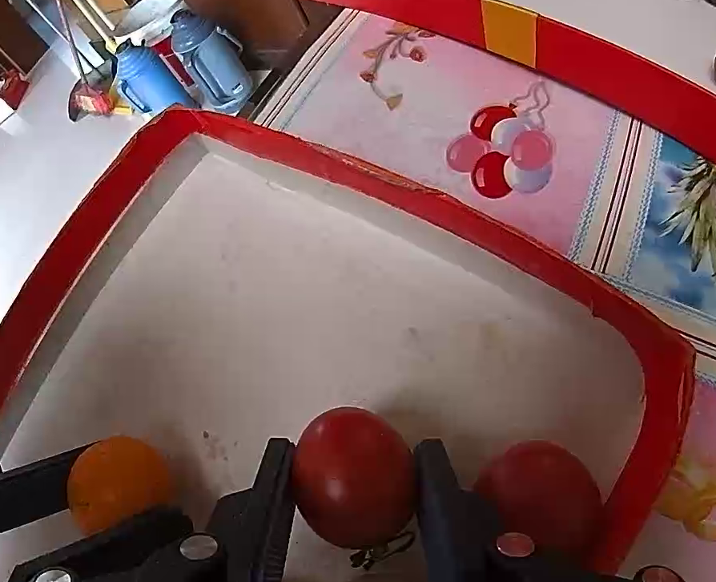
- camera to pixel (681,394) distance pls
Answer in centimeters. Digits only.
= 9.8
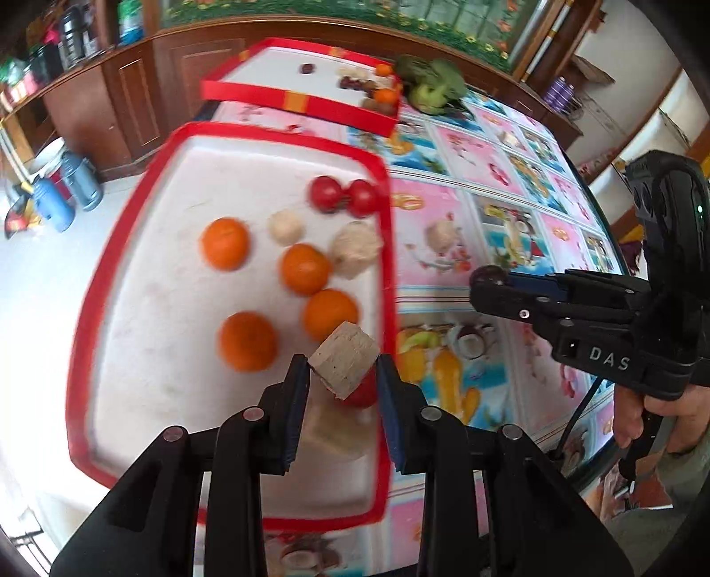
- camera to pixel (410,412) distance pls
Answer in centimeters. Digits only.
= 8.1
